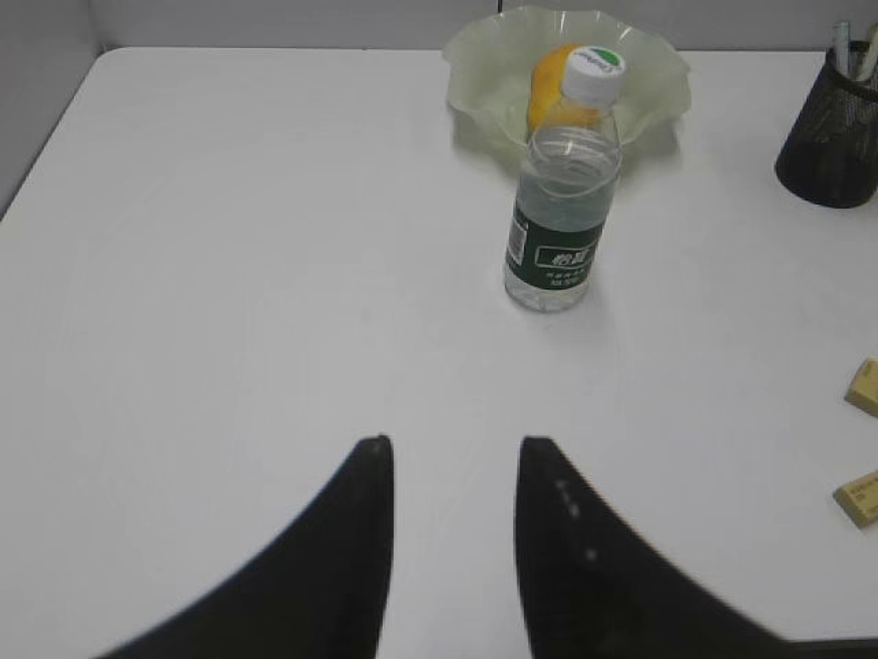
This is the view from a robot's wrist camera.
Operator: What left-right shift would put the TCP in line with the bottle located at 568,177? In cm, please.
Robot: Right: 6.7 cm.
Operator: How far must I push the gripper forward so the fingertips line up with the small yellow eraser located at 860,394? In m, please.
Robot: Approx. 0.261 m.
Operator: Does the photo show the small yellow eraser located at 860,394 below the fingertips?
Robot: No.
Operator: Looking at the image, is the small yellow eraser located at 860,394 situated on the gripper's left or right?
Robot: Right.
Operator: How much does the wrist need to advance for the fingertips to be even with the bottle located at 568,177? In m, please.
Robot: Approx. 0.277 m.
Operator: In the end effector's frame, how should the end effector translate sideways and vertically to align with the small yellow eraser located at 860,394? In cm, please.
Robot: Right: 24.6 cm / down: 11.9 cm.
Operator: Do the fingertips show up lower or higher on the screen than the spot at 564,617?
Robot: Higher.
